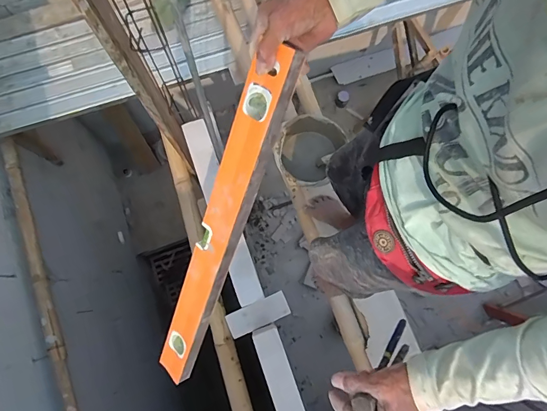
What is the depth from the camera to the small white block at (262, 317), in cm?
120.7
